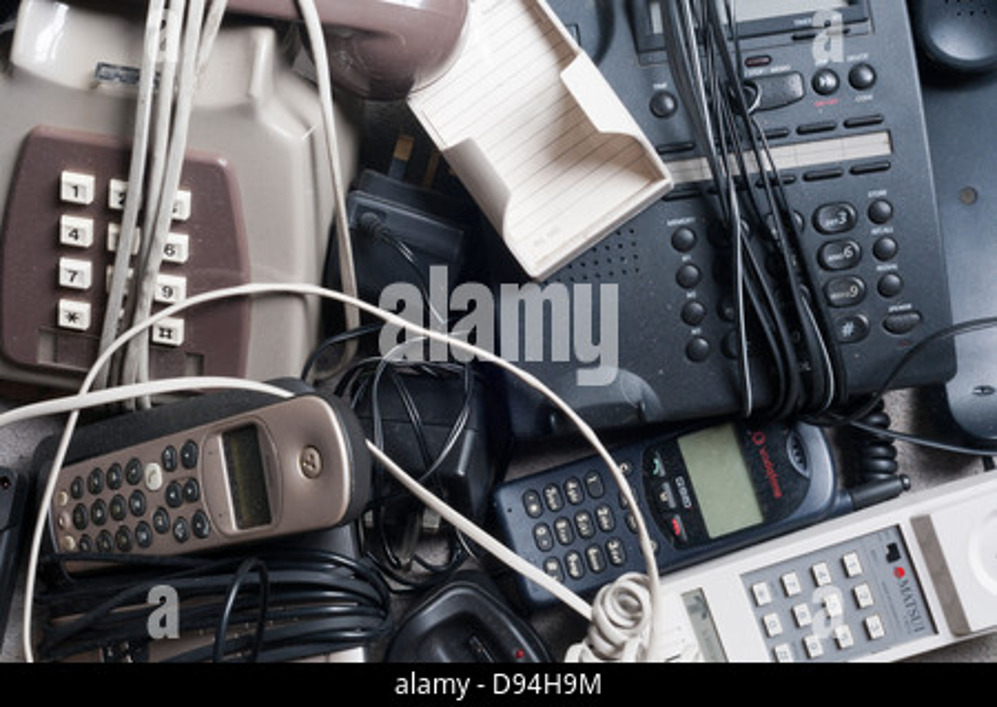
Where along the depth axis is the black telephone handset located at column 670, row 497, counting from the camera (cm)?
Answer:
71.5 centimeters
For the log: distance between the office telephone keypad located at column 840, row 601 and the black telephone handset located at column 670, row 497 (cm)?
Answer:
7.8 centimeters
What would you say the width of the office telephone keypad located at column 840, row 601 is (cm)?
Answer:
4.3 centimeters
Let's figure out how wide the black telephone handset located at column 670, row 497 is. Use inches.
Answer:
2.1 inches
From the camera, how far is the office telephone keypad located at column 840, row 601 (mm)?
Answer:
689 millimeters
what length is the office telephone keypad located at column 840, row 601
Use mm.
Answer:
63 millimeters
